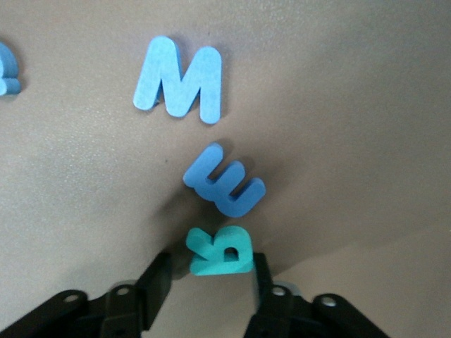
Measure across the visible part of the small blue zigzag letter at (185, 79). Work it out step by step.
Real size ≈ 3.4 cm
Opposite edges: (141, 70), (220, 87)
Size in pixels = √((220 - 141)² + (87 - 70)²) = 81 px
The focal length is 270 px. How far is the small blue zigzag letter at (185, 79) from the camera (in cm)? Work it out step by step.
Distance = focal length × real size / size in pixels = 270 × 3.4 / 81 = 11.3 cm
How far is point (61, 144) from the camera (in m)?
0.130
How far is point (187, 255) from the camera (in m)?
0.151
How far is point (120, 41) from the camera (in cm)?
11.6
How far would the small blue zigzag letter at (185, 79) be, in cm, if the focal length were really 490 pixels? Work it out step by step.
Distance = focal length × real size / size in pixels = 490 × 3.4 / 81 = 20.6 cm
